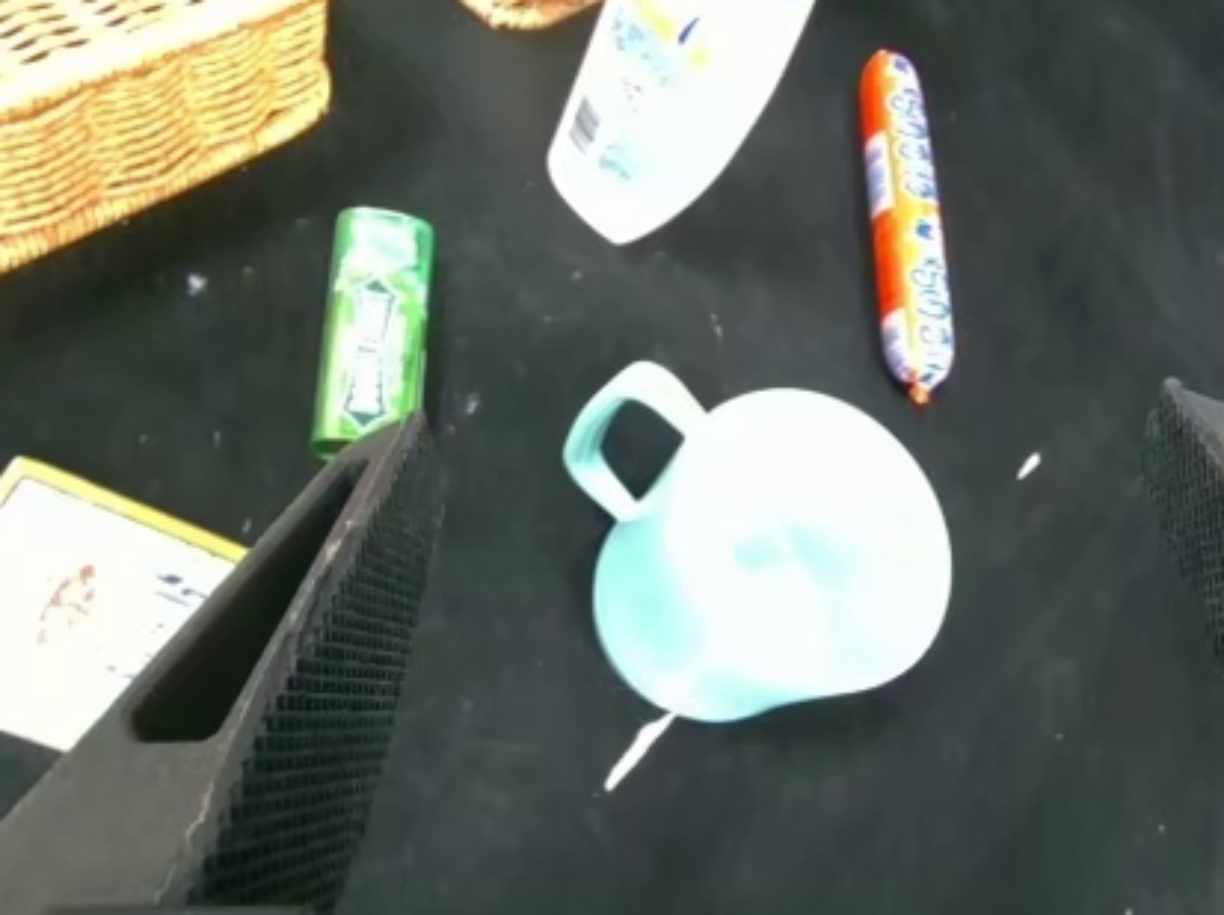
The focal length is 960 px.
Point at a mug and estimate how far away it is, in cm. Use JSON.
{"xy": [775, 555], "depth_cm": 23.3}
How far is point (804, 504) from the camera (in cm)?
24.2
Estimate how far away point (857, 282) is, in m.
0.40
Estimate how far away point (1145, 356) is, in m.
0.45
